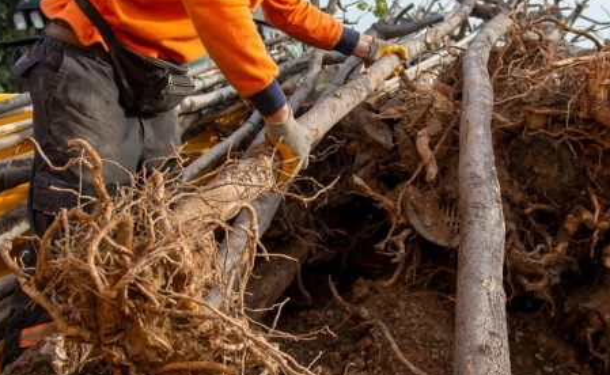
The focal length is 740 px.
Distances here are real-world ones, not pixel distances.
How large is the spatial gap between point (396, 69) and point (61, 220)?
2.06m

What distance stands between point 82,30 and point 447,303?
6.03 feet

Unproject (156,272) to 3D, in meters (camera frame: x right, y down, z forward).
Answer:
(-0.35, 0.20, 1.74)

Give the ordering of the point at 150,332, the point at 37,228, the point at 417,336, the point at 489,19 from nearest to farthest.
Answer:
the point at 150,332 → the point at 37,228 → the point at 417,336 → the point at 489,19

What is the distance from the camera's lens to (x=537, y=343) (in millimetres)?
3062

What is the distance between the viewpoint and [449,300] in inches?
123

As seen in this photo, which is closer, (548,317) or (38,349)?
(38,349)

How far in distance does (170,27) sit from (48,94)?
17.0 inches

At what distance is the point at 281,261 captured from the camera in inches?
127

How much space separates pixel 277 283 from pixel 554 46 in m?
1.58

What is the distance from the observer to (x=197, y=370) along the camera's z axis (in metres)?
1.74

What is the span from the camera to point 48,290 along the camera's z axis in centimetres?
172

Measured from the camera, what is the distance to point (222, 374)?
1.73 meters

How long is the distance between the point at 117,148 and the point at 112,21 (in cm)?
40

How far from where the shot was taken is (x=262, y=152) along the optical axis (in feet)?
8.13

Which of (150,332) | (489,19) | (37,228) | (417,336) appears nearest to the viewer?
(150,332)

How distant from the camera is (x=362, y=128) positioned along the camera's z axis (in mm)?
3401

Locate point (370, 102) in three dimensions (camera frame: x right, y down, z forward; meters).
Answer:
(0.31, -0.40, 3.48)

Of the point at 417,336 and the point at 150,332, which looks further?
the point at 417,336

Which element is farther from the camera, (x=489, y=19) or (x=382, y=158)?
(x=489, y=19)

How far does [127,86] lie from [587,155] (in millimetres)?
1855

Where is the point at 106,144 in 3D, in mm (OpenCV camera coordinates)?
(-619, -134, 2291)

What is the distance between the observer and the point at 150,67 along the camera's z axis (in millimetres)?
2339
